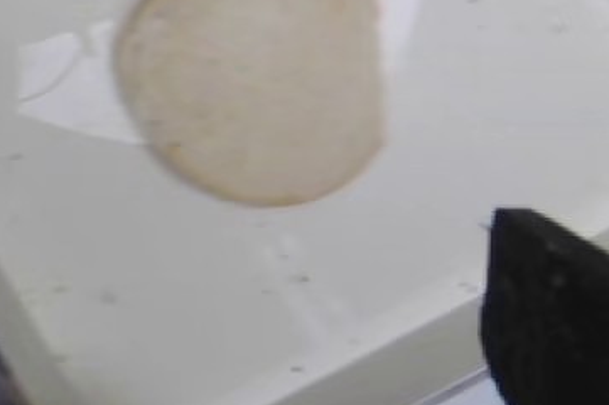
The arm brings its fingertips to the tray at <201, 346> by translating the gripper 0.3 in to the right, 4.8 in down and 5.2 in forward.
